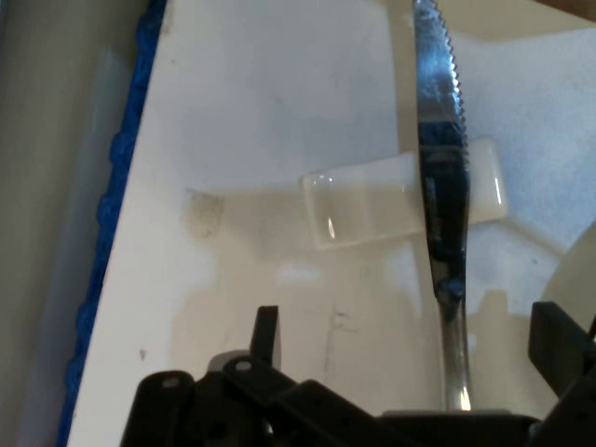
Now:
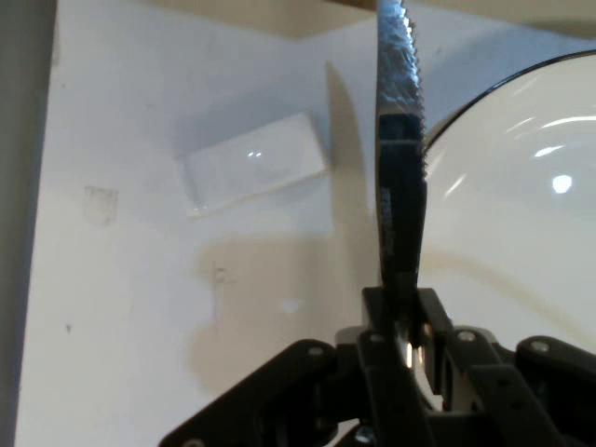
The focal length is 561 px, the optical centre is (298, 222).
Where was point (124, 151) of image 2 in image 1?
[239, 152]
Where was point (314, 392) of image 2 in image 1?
moved
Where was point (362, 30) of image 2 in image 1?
[574, 41]
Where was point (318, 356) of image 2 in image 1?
on the gripper
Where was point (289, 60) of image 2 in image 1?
[469, 67]
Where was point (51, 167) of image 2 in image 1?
[147, 159]
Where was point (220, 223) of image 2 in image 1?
[347, 258]
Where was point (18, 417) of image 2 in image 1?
out of view
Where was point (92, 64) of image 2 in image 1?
[214, 40]
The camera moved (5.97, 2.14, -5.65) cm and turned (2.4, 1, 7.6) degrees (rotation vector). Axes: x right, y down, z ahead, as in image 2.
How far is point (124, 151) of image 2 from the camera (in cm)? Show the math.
In image 1: (239, 152)
Lens distortion: small
With the camera's turn undone = (239, 152) rotated by (-2.4, -1, -7.6) degrees = (222, 185)
Disparity in x = 222 - 124 = 98 px
Pixels from centre = 222 - 298 = -76 px
Depth = (focal length × move right - pixels from centre × move ahead) / disparity = (561 × 5.97 - (-76) × (-5.65)) / 98 = (3349.17 - 429.4) / 98 = 2919.77 / 98 = 29.8 cm
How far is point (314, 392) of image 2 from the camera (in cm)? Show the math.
In image 1: it moved, so can't triangulate
Depth ≈ 12.8 cm
